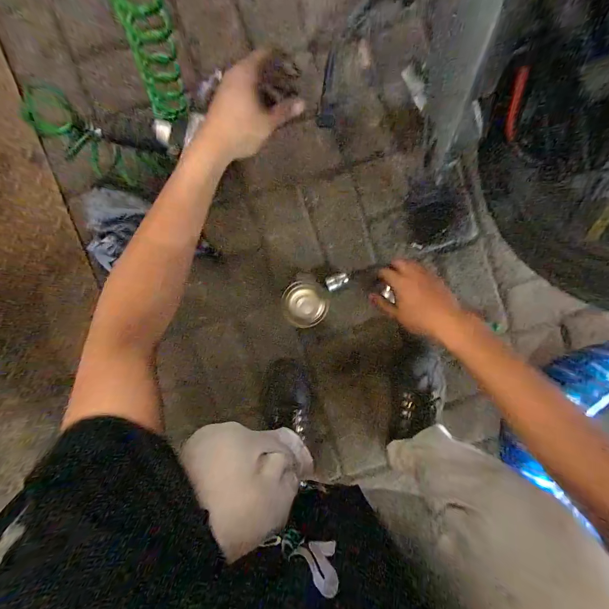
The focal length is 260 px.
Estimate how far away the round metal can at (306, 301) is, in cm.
34.2
